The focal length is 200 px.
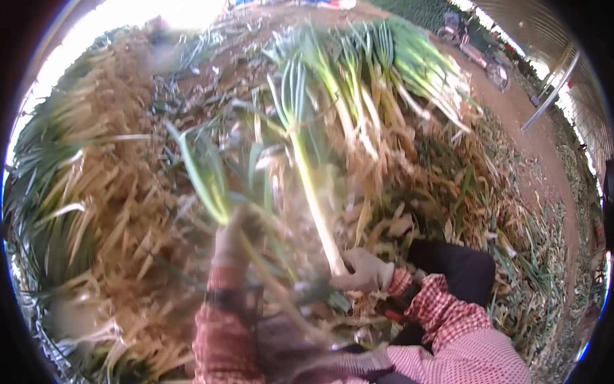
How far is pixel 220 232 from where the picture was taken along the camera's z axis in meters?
0.350

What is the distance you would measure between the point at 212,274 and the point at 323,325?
463 mm

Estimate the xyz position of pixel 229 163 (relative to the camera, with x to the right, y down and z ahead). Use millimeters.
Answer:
(-365, -137, 900)

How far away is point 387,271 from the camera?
0.309m

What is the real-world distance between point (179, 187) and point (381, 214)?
0.969 meters

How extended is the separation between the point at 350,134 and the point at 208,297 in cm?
51.3

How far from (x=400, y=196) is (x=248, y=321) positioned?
2.559 feet

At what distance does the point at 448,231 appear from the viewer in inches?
26.74

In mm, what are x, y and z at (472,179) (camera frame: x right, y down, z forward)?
(822, -78, 755)

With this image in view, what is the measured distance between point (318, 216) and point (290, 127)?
23.3 cm

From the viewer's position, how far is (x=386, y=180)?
1.735 ft

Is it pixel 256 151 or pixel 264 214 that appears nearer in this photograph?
pixel 256 151

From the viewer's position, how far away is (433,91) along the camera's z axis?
77.8 centimetres

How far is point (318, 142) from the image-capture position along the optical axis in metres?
0.579

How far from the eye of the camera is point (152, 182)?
81.3 cm

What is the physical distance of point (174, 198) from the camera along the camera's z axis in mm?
835

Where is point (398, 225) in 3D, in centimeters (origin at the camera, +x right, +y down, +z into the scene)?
(34.6, 12.4, 70.3)

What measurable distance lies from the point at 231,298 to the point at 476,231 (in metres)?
0.959

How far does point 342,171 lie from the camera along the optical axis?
0.568 meters
